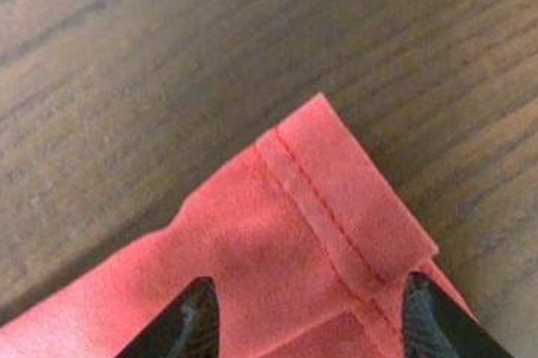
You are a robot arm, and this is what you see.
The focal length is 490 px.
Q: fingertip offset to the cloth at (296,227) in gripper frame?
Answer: 2 millimetres to the left; 8 millimetres up; 18 millimetres forward
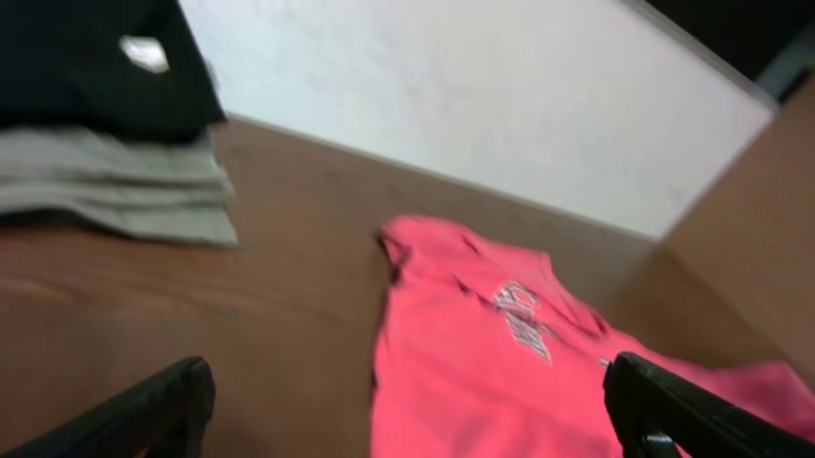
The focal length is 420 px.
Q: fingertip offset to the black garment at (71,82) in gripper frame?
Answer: 219 millimetres to the left; 42 millimetres up; 209 millimetres forward
